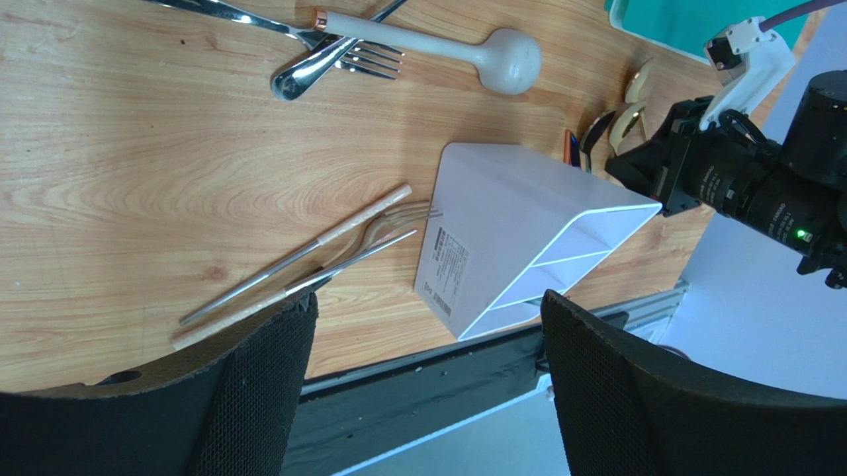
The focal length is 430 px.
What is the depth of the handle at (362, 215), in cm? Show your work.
Actual size ~ 8.0 cm
Edge pixels: (318, 243), (410, 187)
Size in the image = sqrt((410 - 318)**2 + (243 - 187)**2) = 108 px
Distance from the camera = focal length * actual size / size in the image = 430 * 8.0 / 108 = 31.9 cm
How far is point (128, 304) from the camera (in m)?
0.26
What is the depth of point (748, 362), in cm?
75.2
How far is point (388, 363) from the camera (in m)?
0.43
